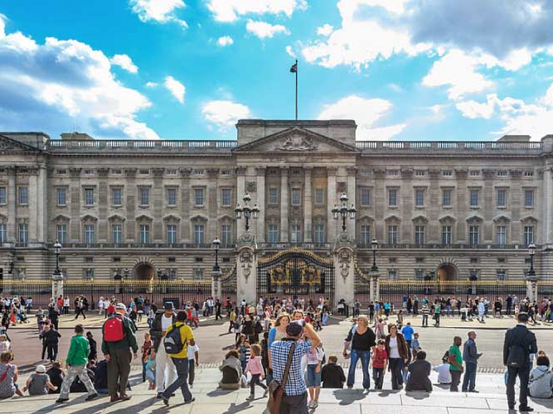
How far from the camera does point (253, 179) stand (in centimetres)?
5414

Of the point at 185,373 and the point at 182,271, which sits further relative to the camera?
the point at 182,271

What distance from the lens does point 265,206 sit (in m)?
54.6

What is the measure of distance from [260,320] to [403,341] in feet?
54.9

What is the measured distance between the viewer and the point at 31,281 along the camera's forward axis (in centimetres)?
4114

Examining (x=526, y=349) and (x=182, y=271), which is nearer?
(x=526, y=349)

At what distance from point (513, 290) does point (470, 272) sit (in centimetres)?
664

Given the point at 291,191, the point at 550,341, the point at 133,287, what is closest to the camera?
the point at 550,341

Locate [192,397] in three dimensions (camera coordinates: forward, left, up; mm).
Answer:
(10650, 1735, -3966)

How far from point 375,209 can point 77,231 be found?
32.5 m

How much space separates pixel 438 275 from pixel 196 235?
2653 cm

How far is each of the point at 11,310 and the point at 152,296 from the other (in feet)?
30.1

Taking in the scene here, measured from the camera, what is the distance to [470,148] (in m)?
54.8

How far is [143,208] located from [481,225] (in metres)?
36.9

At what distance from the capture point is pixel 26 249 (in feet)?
178

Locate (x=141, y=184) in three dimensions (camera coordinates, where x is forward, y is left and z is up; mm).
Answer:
(56244, 14745, 2491)

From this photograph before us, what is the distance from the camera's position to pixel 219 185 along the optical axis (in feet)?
183

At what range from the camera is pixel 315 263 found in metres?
34.7

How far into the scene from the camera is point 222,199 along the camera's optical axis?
184 ft

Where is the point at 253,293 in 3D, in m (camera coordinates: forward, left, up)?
(34.20, 1.55, -5.80)

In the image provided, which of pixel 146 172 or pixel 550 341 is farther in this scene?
pixel 146 172

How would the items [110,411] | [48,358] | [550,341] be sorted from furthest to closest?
[550,341] > [48,358] > [110,411]

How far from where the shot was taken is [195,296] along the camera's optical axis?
43.3m
